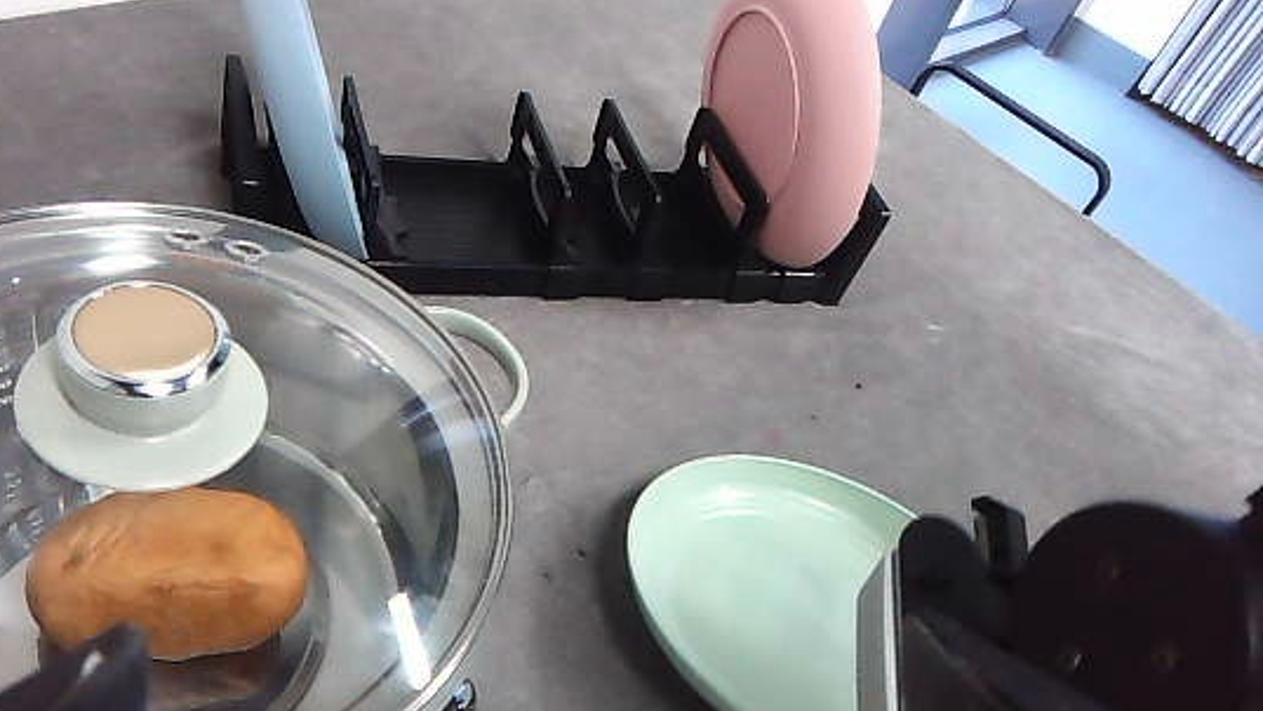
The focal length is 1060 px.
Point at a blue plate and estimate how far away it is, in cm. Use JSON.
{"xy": [292, 62], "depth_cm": 50.7}
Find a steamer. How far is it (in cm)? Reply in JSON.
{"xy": [137, 582], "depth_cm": 36.1}
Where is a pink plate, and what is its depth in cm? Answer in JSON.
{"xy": [791, 97], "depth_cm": 62.5}
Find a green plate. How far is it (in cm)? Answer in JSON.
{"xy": [756, 592], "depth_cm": 54.8}
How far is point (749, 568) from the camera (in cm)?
55.7
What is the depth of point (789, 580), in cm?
55.9
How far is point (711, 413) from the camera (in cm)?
63.6
